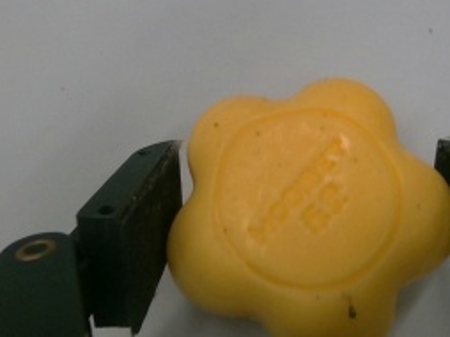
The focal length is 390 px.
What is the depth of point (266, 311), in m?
0.074
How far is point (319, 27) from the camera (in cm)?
13.8
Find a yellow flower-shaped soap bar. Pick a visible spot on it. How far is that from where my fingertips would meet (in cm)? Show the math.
Where the fingertips would meet: pixel (298, 169), depth ~ 11.4 cm
Yellow flower-shaped soap bar: pixel (314, 226), depth ~ 6.7 cm
Forward = object depth - fingertip depth = 6.7 - 11.4 = -4.7 cm
Right of the fingertips ~ -0.1 cm
Down from the fingertips ~ 0.7 cm
Total distance = sqrt(forward**2 + right**2 + down**2) = sqrt((-4.7)**2 + (-0.1)**2 + 0.7**2) = 4.8 cm
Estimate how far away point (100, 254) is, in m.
0.066
